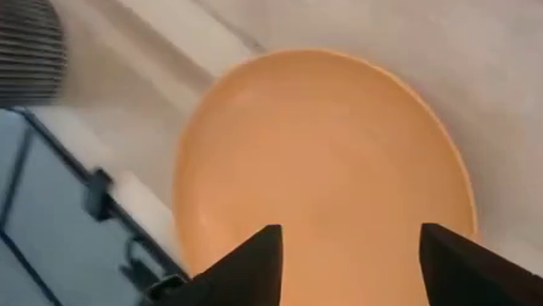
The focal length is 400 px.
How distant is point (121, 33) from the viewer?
407 millimetres

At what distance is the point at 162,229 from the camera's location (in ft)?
1.38

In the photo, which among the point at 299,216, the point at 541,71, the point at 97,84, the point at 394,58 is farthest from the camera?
the point at 97,84

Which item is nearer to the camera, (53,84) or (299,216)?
(299,216)

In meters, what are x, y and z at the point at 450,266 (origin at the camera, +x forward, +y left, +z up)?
(0.081, -0.039, -0.024)

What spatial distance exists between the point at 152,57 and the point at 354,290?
0.28 metres

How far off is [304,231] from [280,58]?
0.14 metres

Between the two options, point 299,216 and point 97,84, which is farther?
point 97,84

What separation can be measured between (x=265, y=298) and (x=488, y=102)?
0.777ft

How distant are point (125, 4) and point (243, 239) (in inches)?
9.83

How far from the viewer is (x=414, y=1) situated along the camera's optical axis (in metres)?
0.27

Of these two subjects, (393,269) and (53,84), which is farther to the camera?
(53,84)

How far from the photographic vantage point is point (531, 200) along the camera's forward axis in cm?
24.6

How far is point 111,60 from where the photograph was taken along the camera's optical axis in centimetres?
42.1

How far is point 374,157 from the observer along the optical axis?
0.30 meters

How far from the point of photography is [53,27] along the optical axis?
43.4 cm

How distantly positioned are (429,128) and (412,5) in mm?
89

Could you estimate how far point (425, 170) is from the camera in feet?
0.90

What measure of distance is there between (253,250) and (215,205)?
0.933 ft

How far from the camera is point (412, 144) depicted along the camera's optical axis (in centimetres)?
27.6

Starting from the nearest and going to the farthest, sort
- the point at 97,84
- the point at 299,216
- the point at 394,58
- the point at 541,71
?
the point at 541,71, the point at 394,58, the point at 299,216, the point at 97,84

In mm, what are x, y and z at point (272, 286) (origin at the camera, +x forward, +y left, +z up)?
(87, 0, -30)

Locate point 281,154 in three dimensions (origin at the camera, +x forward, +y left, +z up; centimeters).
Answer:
(34.1, -1.0, -0.1)
